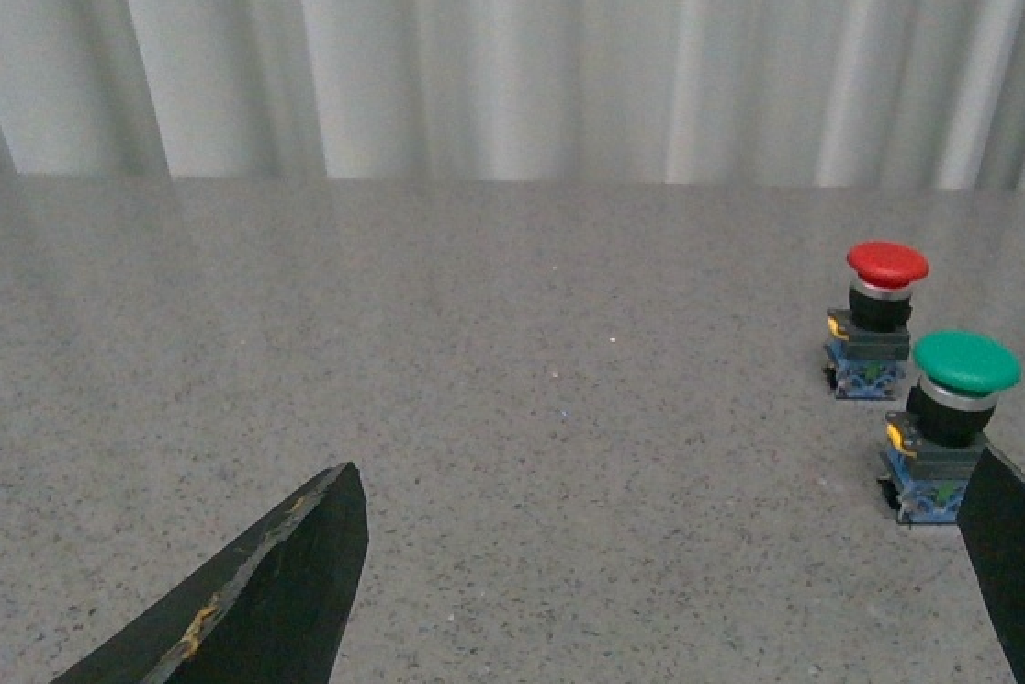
What's the depth to the red-capped button at pixel x=889, y=265?
[A] 63in
[B] 14in
[C] 29in
[D] 136in
[B]
In this picture, how far from the camera is the green-capped button at pixel x=972, y=363?
[A] 6in
[B] 11in
[C] 3in
[B]
Would a 3in slot accommodate the red-capped button at pixel x=889, y=265 widthwise?
[A] No
[B] Yes
[B]
